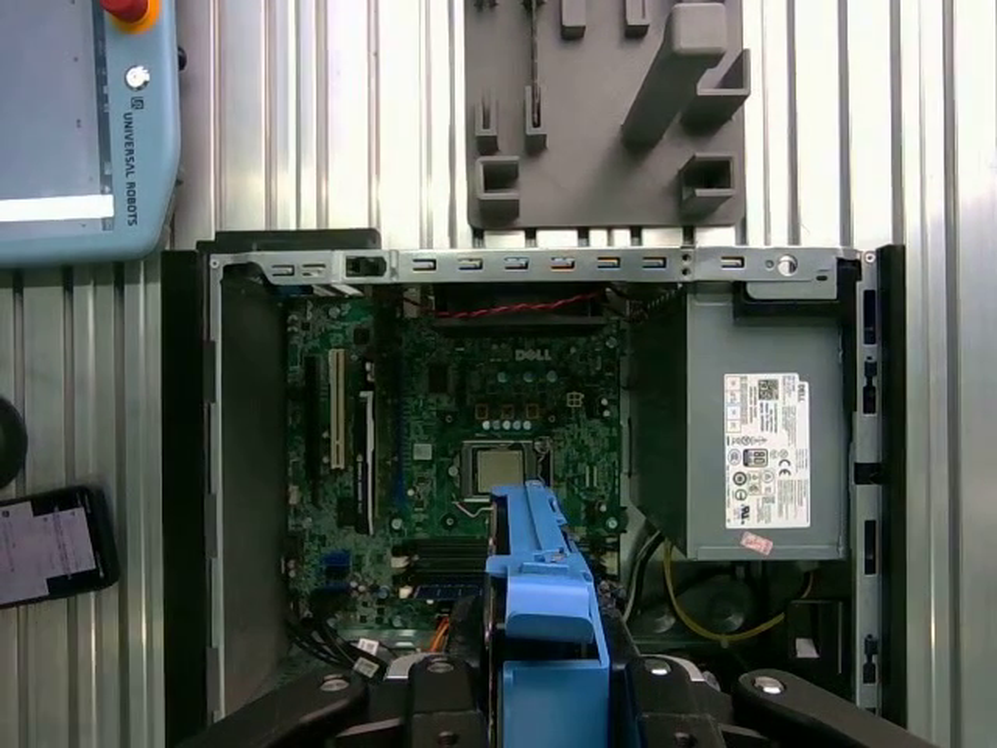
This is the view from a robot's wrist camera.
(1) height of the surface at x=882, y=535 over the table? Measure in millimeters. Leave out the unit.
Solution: 167
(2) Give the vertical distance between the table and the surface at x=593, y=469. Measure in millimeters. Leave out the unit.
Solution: 16
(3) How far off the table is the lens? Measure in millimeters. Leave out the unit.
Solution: 465
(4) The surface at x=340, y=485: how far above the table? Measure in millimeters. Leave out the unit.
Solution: 17
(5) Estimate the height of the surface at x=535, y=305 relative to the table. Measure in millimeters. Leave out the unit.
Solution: 161
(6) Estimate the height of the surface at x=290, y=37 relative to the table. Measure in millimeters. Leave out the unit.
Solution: 0
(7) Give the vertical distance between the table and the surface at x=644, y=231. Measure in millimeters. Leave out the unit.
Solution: 0
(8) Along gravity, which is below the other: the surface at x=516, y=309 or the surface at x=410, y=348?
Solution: surface at x=410, y=348
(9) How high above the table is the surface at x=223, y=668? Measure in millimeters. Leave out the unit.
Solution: 163
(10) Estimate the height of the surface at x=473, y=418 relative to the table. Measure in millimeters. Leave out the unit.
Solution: 17
